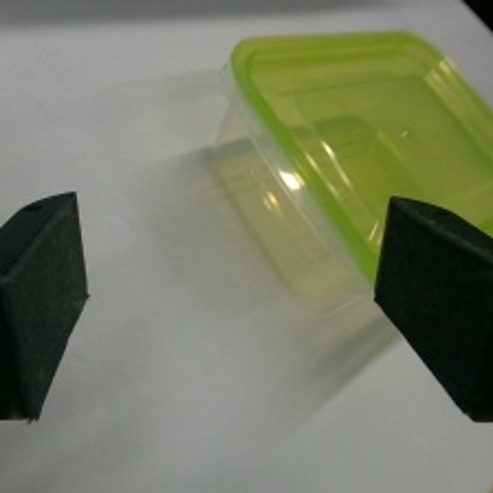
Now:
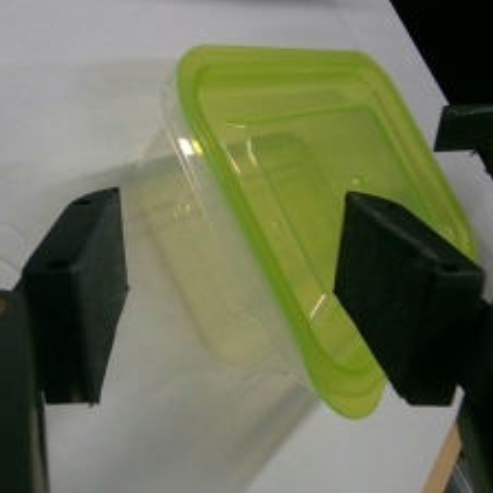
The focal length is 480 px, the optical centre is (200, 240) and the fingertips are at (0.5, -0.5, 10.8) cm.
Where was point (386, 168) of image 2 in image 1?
[442, 129]
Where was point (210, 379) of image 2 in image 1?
[290, 310]
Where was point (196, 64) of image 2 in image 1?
[246, 51]
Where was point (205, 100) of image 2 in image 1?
[259, 80]
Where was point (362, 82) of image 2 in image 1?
[409, 56]
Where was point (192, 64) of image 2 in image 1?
[242, 52]
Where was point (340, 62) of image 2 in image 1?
[385, 41]
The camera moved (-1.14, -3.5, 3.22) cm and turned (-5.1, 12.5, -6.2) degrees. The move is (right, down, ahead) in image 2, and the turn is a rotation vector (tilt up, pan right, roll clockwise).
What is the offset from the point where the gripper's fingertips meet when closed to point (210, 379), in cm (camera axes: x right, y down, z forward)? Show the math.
Match in image 1: (290, 310)
Lens distortion: small
Corrected for the turn = (290, 310) rotated by (5.1, -12.5, 6.2) degrees = (178, 269)
Shift in y = 269 − 379 = -110 px
Pixels from centre = 269 − 240 = 29 px
Depth = (focal length × move down − pixels from centre × move ahead) / shift = (480 × (-3.5) − 29 × 3.22) / (-110) = (-1680 − 93.38) / (-110) = -1773.38 / (-110) = 16.1 cm
Right of the camera = (x − centre x) × depth / focal length = (210 − 200) × 16.1 / 480 = 0.3 cm
Down from the camera = (y − centre y) × depth / focal length = (379 − 240) × 16.1 / 480 = 4.7 cm
From the fingertips = (right, down, depth) − fingertips = (0.3, 4.7, 16.1) − (0.5, -0.5, 10.8) = (-0.2, 5.2, 5.3) cm
Is that point where the fingertips would close? no
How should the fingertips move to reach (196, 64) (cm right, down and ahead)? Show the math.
Match in image 1: (246, 51)
Lens distortion: small
Corrected for the turn = (246, 51) rotated by (5.1, -12.5, 6.2) degrees = (164, 1)
Shift in y = 1 − 64 = -63 px
Pixels from centre = 1 − 240 = -239 px
Depth = (focal length × move down − pixels from centre × move ahead) / shift = (480 × (-3.5) − (-239) × 3.22) / (-63) = (-1680 − (-769.58)) / (-63) = -910.42 / (-63) = 14.5 cm
Right of the camera = (x − centre x) × depth / focal length = (196 − 200) × 14.5 / 480 = -0.1 cm
Down from the camera = (y − centre y) × depth / focal length = (64 − 240) × 14.5 / 480 = -5.3 cm
From the fingertips = (right, down, depth) − fingertips = (-0.1, -5.3, 14.5) − (0.5, -0.5, 10.8) = (-0.6, -4.8, 3.7) cm
Is that point where the fingertips would close? no
